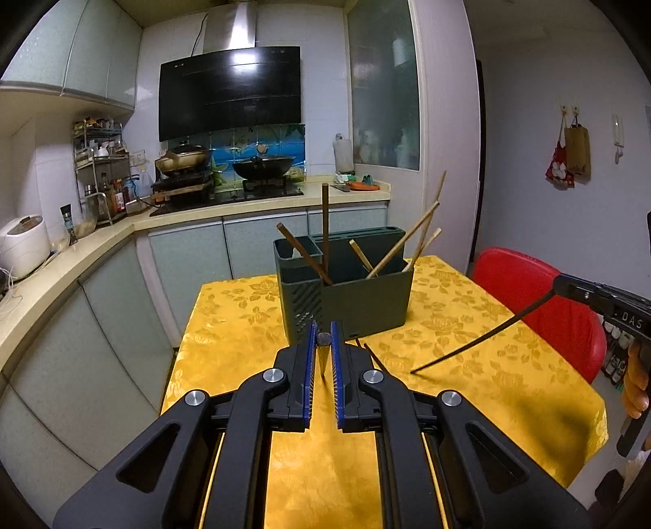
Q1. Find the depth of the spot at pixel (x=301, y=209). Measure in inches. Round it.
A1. 41 inches

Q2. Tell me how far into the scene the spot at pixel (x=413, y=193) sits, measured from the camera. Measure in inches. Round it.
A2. 36 inches

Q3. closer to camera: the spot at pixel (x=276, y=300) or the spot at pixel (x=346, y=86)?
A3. The spot at pixel (x=276, y=300)

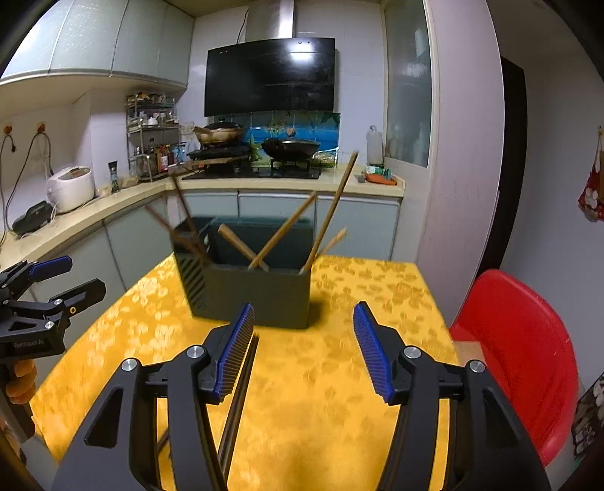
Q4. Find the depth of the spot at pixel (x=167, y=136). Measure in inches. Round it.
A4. 52 inches

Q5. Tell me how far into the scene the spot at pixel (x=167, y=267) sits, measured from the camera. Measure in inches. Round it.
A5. 20 inches

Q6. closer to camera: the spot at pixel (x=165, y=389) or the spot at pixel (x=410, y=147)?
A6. The spot at pixel (x=165, y=389)

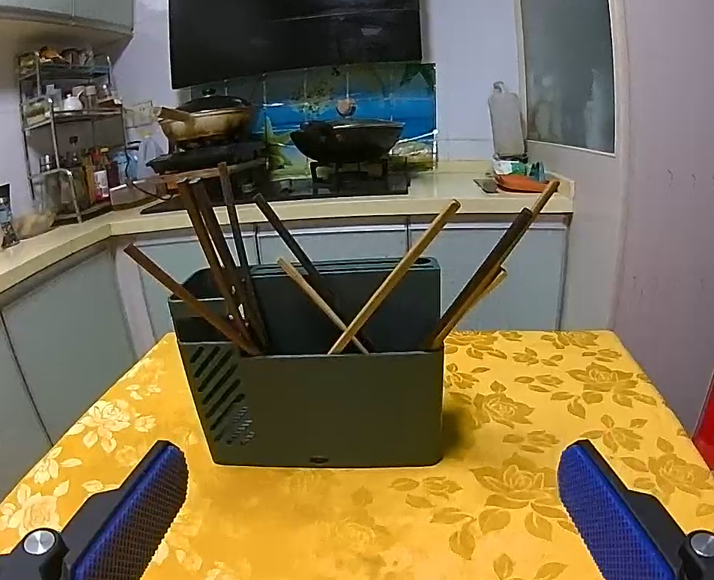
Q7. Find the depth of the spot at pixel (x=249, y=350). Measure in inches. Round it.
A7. 13 inches

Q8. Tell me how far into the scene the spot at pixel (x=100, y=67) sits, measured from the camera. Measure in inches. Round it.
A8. 54 inches

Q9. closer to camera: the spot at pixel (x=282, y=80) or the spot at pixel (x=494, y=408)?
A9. The spot at pixel (x=494, y=408)

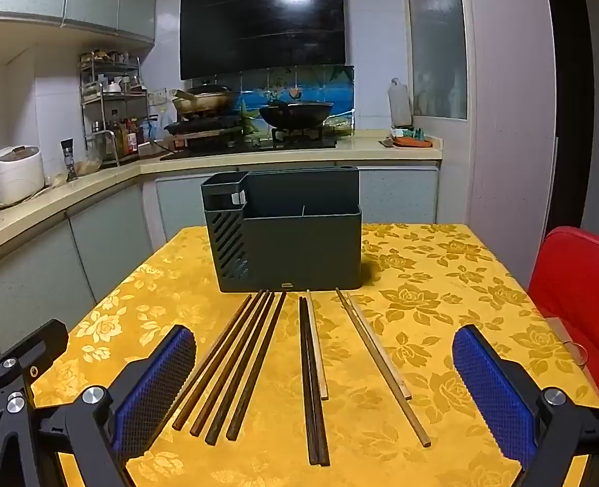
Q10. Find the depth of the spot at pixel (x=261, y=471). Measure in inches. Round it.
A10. 8 inches

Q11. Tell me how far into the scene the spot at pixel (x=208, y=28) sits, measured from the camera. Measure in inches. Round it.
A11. 51 inches

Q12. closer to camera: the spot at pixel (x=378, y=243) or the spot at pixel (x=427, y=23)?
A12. The spot at pixel (x=378, y=243)

